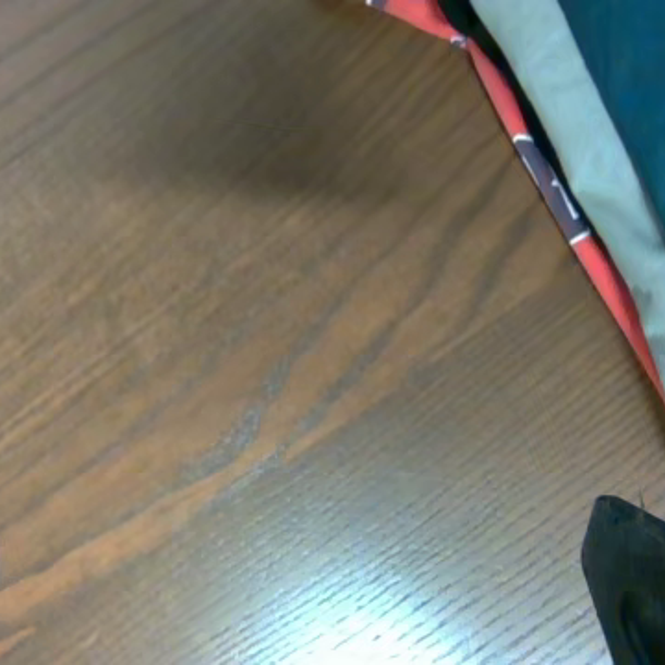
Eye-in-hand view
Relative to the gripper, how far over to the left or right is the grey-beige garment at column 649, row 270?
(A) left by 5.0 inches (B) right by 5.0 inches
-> (B) right by 5.0 inches
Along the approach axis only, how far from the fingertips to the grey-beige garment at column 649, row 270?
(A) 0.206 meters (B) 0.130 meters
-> (B) 0.130 meters
